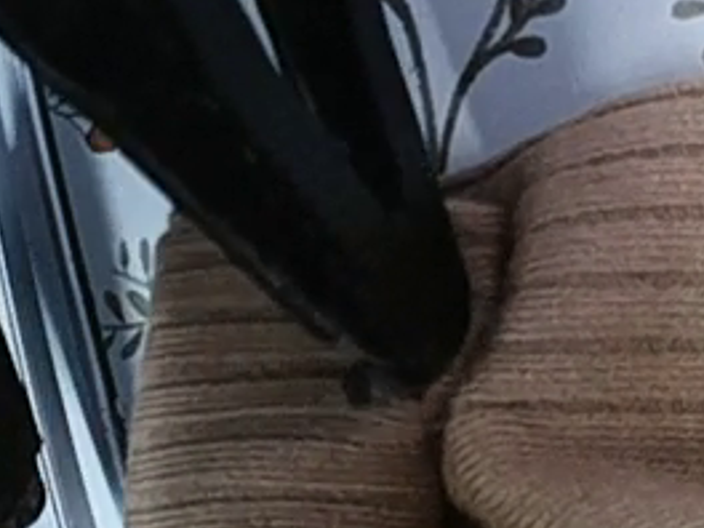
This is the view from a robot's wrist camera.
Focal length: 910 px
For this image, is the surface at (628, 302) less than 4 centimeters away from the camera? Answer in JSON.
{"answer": false}
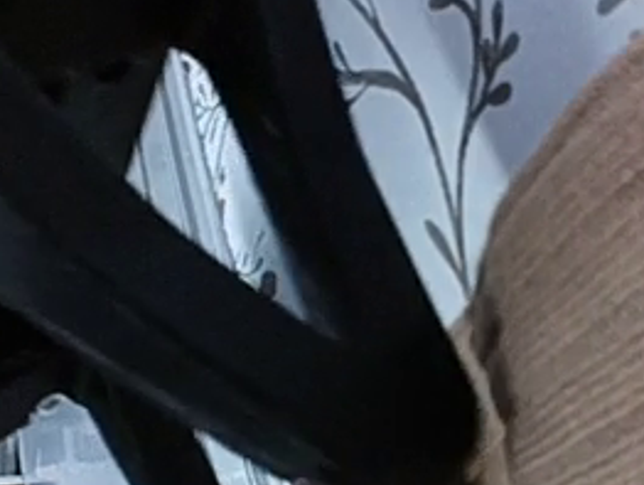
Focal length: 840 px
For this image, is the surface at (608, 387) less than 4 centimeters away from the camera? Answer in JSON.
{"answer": false}
